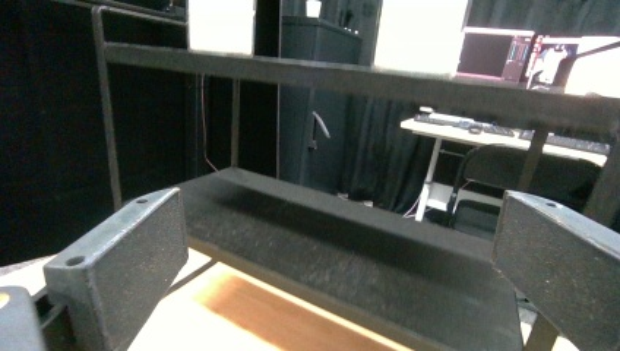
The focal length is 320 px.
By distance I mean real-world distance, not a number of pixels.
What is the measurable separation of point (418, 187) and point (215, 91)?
1431mm

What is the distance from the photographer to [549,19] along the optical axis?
1662 mm

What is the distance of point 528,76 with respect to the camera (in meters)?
1.599

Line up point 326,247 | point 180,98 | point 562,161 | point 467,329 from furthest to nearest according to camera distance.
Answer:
point 180,98
point 562,161
point 326,247
point 467,329

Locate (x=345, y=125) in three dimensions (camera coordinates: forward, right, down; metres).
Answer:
(2.252, 0.255, -0.355)

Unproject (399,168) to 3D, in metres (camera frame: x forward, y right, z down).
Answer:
(2.209, 0.626, -0.044)

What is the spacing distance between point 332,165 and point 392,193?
473 mm

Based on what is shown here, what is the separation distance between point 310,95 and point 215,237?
1537mm

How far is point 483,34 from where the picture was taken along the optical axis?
167.7 centimetres

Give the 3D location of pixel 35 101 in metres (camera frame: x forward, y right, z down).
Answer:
(0.975, -0.846, -0.227)

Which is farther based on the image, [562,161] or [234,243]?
[562,161]

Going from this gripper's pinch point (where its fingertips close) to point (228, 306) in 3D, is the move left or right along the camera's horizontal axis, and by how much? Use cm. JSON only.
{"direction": "left", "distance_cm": 11.3}

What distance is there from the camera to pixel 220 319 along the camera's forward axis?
1.267 ft

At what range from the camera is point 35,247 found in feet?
3.508

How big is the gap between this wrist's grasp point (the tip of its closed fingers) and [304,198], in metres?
0.284

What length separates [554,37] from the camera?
4.963ft

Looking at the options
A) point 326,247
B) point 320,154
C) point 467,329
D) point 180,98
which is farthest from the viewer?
point 320,154

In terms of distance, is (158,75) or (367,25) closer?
(158,75)

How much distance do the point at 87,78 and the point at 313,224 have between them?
1.151 m

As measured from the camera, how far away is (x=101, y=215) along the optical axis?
48.82 inches

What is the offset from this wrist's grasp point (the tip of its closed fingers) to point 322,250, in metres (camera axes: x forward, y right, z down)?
(0.174, 0.003, 0.062)

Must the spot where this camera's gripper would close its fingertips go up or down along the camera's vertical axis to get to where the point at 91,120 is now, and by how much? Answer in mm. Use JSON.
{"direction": "up", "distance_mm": 202}

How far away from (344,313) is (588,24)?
2.110 meters

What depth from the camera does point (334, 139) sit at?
2.148 metres

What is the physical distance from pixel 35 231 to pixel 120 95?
55.8 centimetres

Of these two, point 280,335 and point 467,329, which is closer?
point 467,329

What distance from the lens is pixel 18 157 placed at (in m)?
0.969
